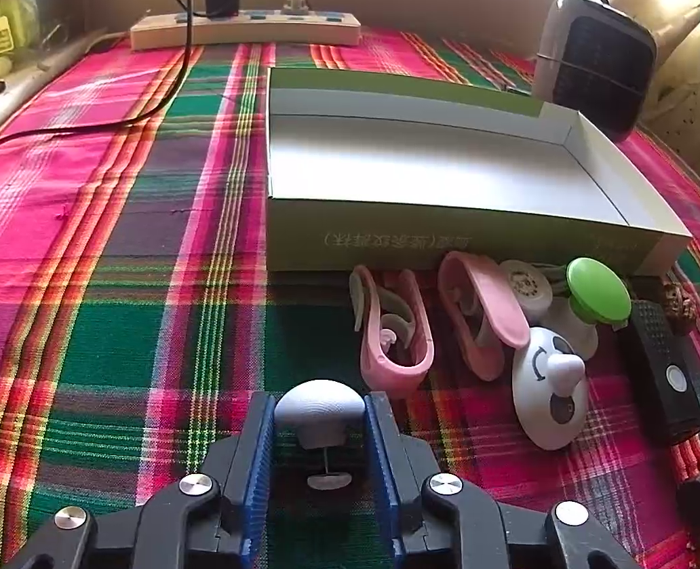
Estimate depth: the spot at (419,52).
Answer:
432 mm or so.
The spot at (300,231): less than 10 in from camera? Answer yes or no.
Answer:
yes
